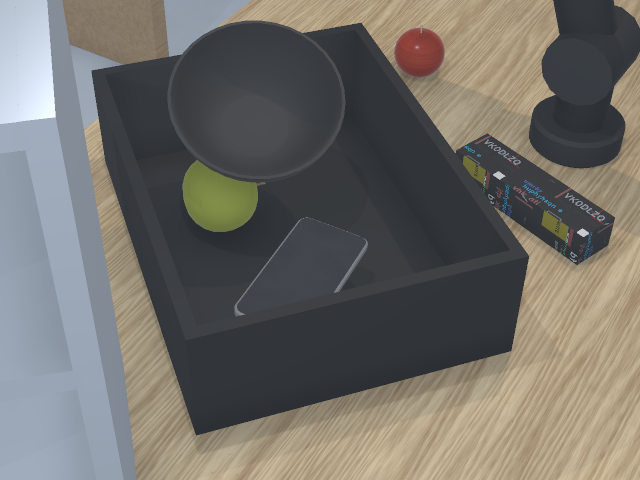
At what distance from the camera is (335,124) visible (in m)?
1.059

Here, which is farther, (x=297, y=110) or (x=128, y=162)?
(x=297, y=110)

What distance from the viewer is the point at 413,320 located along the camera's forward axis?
0.932 meters

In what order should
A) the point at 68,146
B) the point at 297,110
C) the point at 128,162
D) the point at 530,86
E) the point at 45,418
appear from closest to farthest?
1. the point at 68,146
2. the point at 45,418
3. the point at 128,162
4. the point at 297,110
5. the point at 530,86

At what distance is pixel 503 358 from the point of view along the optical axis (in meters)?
1.002

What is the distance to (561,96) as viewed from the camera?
117.0cm

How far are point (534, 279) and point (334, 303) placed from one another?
0.280 metres

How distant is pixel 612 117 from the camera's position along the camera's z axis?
1225 millimetres

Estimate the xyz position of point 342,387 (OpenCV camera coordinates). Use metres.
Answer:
(0.020, 0.130, 0.959)

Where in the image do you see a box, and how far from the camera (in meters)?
(537, 199), 1.110 meters

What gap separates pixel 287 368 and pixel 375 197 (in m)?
0.306

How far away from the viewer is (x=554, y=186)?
112.6 centimetres

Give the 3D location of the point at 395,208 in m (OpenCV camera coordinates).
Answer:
(0.080, -0.033, 1.154)

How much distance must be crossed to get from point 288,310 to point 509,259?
0.643 ft

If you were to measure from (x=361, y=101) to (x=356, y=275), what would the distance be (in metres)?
0.244

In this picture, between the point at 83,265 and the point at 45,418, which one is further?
the point at 45,418

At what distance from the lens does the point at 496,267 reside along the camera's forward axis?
924 millimetres

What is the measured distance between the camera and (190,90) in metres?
1.080
